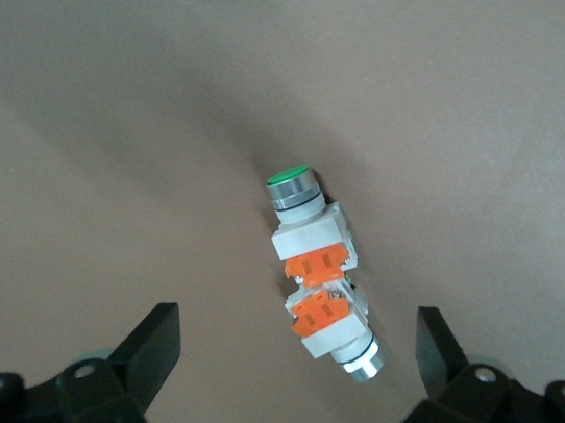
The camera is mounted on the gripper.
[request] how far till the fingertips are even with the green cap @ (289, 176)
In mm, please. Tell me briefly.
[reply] 54 millimetres or so.
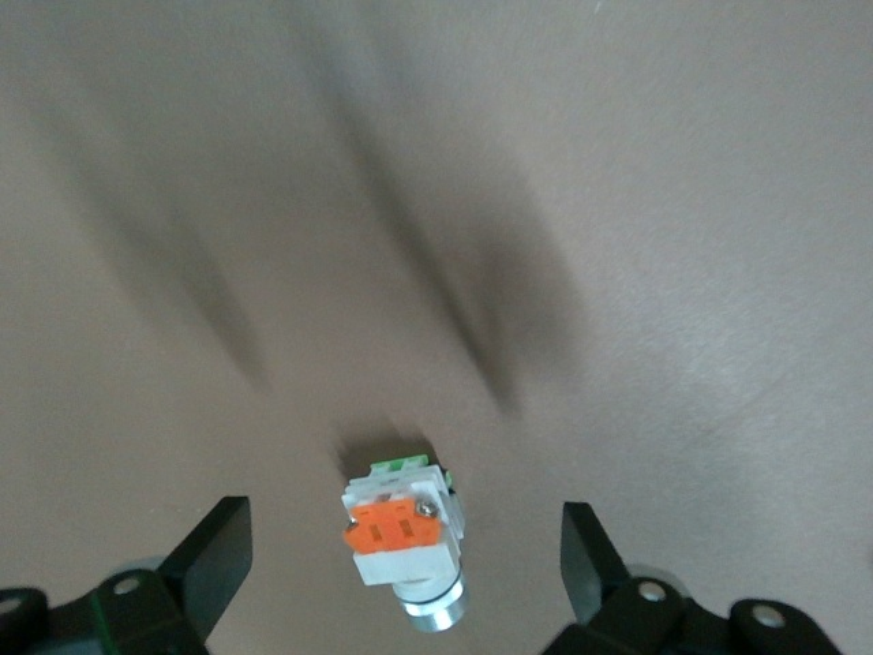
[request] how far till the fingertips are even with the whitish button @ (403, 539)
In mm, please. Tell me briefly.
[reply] 23 millimetres or so.
